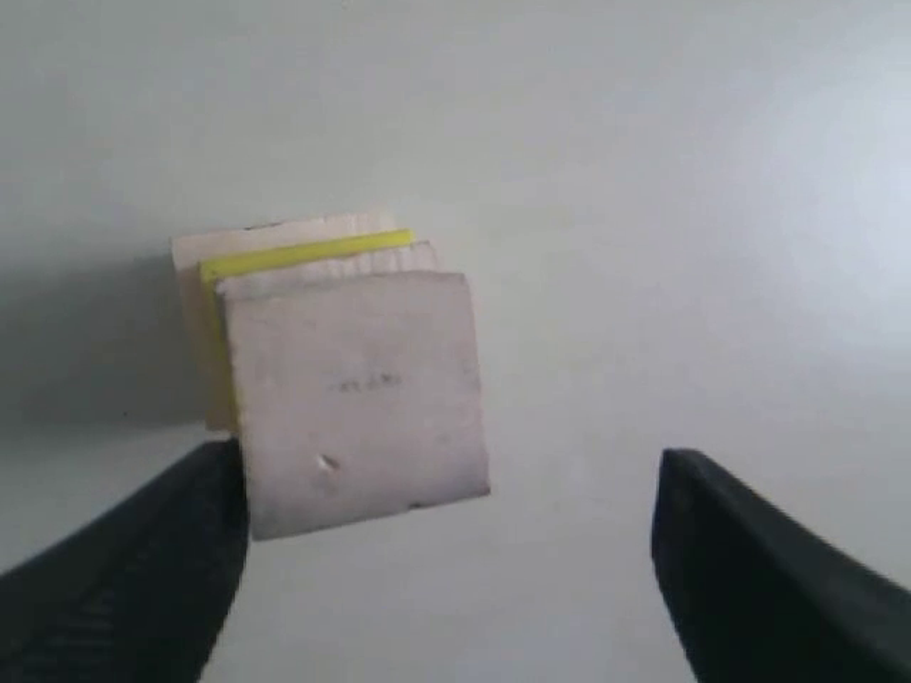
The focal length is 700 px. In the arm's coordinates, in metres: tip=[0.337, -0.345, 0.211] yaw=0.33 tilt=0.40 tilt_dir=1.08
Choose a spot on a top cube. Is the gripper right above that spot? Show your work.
Top cube: at (359, 400)
Spot straight below the gripper: (462, 496)
Offset right in the image ≈ -0.018 m
Offset up in the image ≈ 0.018 m
Image right, in the arm's axes = (cos(yaw), sin(yaw)) = (cos(0.33), sin(0.33)) = (0.946, 0.324)
Image up, in the arm's axes = (-sin(yaw), cos(yaw)) = (-0.324, 0.946)
Move = offset right · image right + offset up · image up = -0.018 · (0.946, 0.324) + 0.018 · (-0.324, 0.946) = (-0.023, 0.011) m
Goal = tip + move = (0.337, -0.345) + (-0.023, 0.011) = (0.314, -0.334) m
Length of the move = √((-0.023)² + 0.011²) = 0.025 m
Lined up (within 0.02 m)? 0.025 ≥ 0.02, so no
